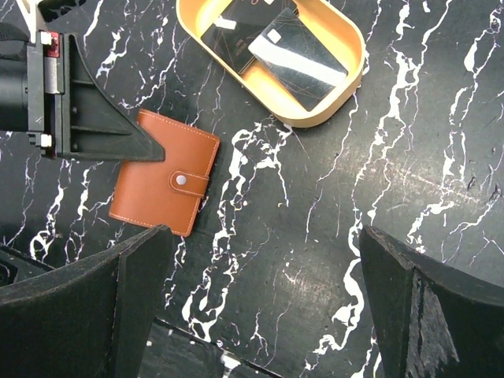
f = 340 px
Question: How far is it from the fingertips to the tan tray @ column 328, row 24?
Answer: about 24.9 cm

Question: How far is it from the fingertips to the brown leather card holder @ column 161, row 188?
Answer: about 20.4 cm

